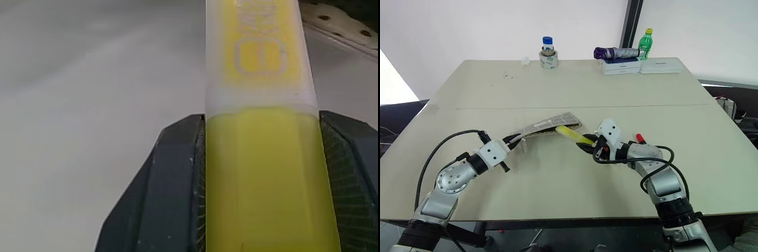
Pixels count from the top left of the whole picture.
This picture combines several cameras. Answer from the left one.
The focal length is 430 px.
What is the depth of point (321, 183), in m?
0.081
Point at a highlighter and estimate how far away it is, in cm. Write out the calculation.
Position in the image: (262, 126)
Edges: (206, 107), (317, 105)
Size in pixels = √((317 - 206)² + (107 - 105)²) = 111 px
Actual size ≈ 2.4 cm
Depth = focal length × actual size / size in pixels = 430 × 2.4 / 111 = 9.3 cm
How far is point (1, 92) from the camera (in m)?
0.177
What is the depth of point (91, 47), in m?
0.199
